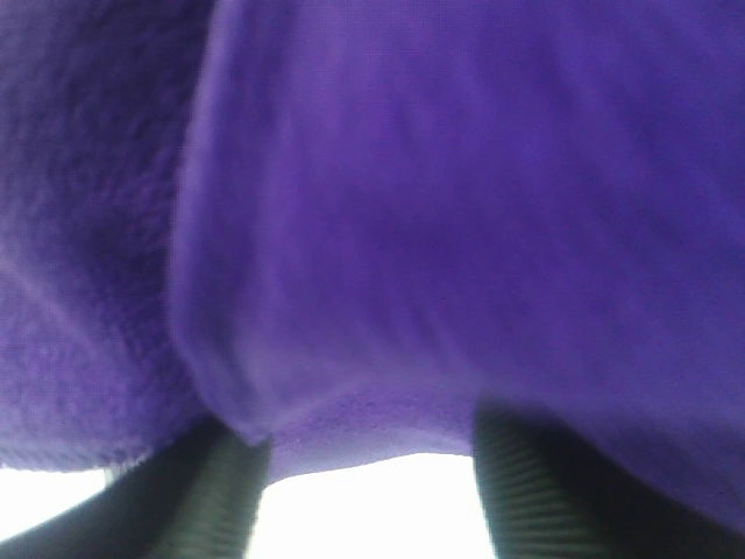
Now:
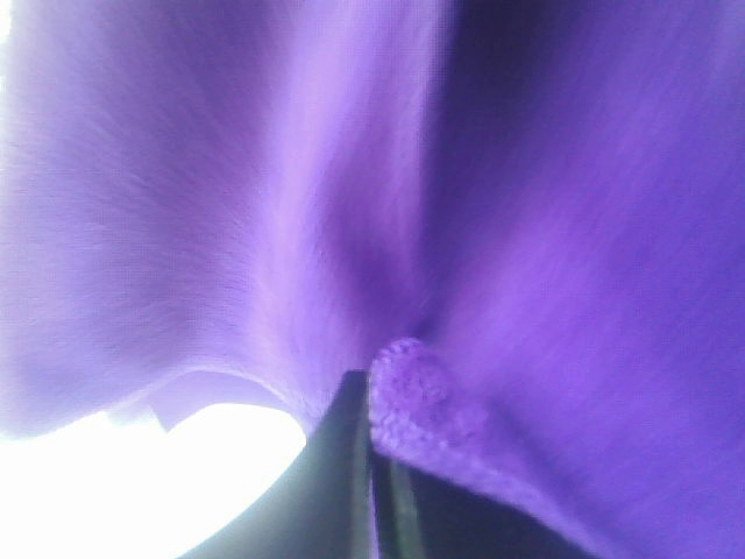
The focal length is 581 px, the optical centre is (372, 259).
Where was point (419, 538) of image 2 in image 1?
on the gripper
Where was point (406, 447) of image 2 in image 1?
moved
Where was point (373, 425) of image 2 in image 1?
moved
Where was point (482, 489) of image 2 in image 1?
on the gripper
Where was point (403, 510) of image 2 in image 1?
on the gripper
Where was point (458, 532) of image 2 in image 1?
on the gripper
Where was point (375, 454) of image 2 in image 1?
on the gripper
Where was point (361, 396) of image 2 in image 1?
on the gripper
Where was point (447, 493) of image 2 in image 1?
on the gripper
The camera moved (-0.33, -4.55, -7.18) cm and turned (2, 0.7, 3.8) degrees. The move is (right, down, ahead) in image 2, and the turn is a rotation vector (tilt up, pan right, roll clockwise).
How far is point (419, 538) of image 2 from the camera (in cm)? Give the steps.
In image 1: it moves with the camera, so can't triangulate
Depth ≈ 6.3 cm
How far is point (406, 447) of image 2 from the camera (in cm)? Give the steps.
In image 1: it moved, so can't triangulate
Depth ≈ 8.7 cm
